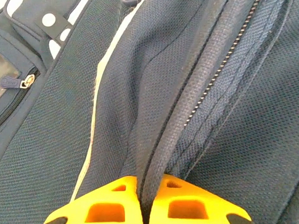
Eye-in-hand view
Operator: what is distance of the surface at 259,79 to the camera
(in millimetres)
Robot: 91
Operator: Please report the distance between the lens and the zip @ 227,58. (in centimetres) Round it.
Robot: 7
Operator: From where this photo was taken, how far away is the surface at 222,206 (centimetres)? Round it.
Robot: 7
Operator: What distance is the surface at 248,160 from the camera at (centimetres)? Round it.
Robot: 9
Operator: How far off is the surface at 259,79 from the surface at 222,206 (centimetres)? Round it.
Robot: 5
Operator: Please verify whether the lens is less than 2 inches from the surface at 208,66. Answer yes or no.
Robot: No
